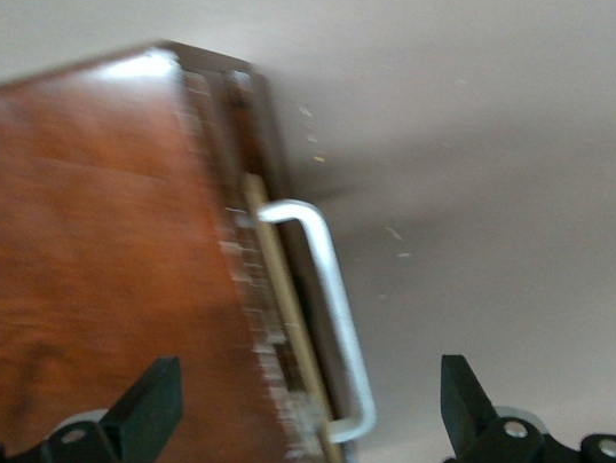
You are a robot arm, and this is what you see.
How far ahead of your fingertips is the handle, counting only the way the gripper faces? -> Approx. 11.0 cm.
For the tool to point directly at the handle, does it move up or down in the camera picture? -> Down.
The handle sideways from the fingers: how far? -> Right by 1.6 cm.
